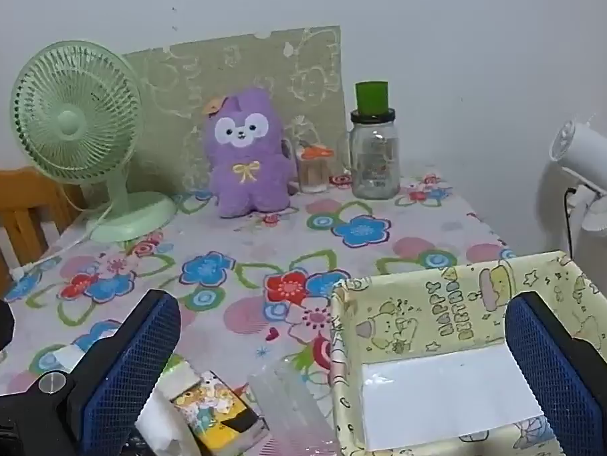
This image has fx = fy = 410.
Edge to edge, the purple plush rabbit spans 12.7 cm.
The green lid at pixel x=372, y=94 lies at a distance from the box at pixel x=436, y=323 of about 40.2 cm.
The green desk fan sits 47.7 cm from the camera.
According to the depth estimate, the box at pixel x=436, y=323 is 31.4 cm from the camera.
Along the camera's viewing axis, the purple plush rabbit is 64.5 cm out.
